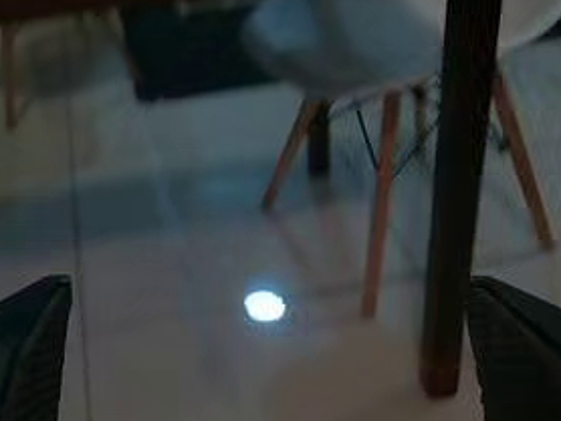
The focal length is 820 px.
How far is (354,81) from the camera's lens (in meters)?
1.081

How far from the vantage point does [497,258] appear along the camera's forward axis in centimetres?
138.5

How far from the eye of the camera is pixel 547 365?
0.091m

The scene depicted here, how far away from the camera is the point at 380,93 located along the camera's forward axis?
42.28 inches

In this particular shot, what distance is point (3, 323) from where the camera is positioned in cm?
8.9

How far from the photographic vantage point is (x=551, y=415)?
0.090 m

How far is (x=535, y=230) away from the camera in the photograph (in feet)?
4.719
